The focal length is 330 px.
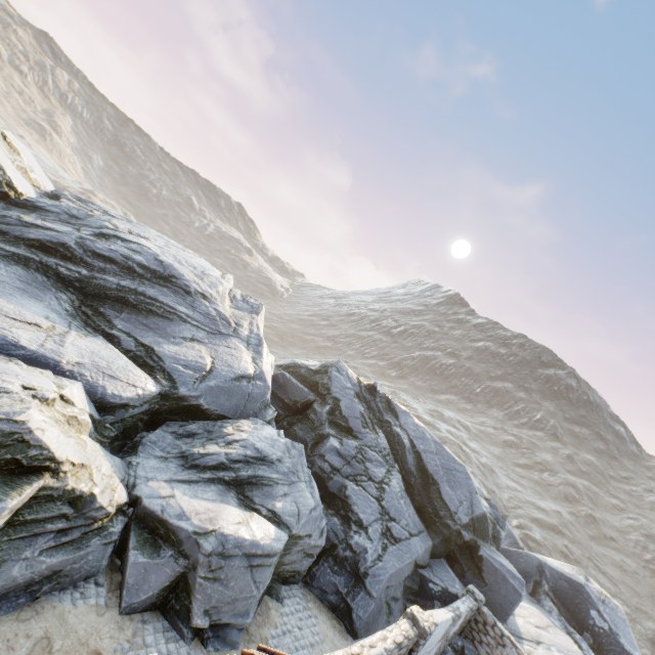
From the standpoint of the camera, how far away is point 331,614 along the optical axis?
11883 millimetres

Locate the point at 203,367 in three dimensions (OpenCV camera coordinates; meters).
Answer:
(-4.97, 1.61, 13.08)

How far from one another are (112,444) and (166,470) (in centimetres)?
205

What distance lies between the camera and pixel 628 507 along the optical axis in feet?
186

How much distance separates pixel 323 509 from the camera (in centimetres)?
1385

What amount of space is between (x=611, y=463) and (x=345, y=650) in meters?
90.6

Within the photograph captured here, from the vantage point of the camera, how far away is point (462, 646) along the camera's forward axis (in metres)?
12.6

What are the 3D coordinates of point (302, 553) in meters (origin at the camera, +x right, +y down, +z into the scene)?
(-0.87, 7.85, 11.40)

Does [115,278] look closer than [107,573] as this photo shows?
No

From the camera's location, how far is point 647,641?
28.8 metres

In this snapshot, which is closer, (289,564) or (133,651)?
(133,651)

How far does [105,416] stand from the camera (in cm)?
956

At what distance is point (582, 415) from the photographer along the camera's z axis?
7938 centimetres

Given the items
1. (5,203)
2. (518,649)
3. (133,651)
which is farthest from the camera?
(5,203)

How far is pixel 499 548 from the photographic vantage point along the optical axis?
19734mm

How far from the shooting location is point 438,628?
10.2m

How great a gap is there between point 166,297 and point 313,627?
13810 millimetres

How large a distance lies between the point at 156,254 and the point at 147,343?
596cm

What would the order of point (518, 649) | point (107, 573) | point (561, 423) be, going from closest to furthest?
point (107, 573), point (518, 649), point (561, 423)

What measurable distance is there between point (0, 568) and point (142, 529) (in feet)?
9.29

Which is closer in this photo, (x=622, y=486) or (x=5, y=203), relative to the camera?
(x=5, y=203)

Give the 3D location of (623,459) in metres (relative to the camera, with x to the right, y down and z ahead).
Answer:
(66.32, 29.44, 73.31)

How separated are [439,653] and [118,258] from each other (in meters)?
20.4
